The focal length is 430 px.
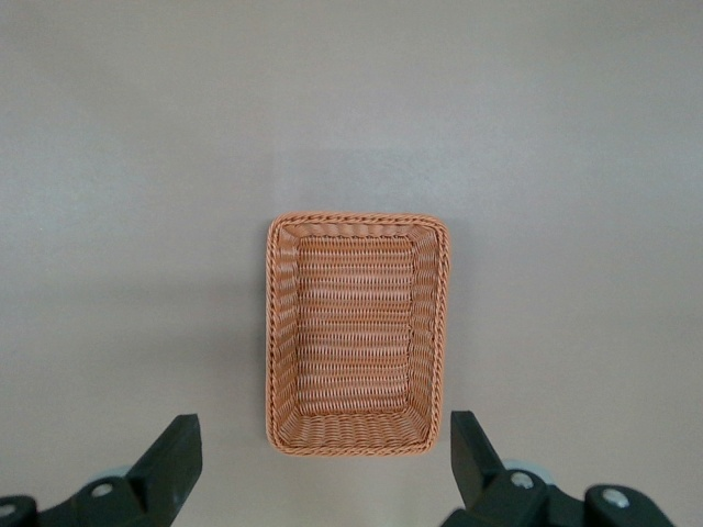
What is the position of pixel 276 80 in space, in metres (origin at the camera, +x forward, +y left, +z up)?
(0.594, 0.109, 0.259)

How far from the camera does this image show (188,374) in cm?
63.5

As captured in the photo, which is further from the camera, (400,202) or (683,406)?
(683,406)

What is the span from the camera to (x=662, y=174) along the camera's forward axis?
0.63 metres

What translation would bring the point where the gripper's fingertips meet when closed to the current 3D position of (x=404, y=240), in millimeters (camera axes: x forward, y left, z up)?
(456, -84, 95)

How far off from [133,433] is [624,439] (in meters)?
0.77

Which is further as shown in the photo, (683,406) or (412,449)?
(683,406)

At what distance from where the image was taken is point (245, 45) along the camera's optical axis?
58.8cm

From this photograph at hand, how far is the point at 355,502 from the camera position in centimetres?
66.9

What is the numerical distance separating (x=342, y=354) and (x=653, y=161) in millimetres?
544

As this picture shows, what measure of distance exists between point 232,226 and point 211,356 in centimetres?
19.6

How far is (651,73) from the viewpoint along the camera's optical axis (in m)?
0.61

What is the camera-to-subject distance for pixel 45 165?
59.5cm

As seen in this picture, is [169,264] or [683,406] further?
[683,406]

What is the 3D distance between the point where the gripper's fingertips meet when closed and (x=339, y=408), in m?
0.51

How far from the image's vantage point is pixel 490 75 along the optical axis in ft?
1.98

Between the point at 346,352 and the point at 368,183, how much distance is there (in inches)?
9.91

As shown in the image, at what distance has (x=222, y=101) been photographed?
59.5cm

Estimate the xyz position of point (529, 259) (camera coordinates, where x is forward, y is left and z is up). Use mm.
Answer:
(636, -264, 8)

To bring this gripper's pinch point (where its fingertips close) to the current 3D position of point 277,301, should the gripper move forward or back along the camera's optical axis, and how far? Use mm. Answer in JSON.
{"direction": "forward", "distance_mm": 413}

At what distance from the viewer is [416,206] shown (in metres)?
0.62

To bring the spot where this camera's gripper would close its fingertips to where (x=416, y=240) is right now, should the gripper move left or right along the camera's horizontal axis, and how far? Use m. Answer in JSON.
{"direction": "right", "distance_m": 0.101}

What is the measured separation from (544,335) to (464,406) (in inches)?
6.51

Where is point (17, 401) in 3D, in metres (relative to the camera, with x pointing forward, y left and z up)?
(0.628, 0.503, -0.203)

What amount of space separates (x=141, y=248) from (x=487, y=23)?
23.24 inches
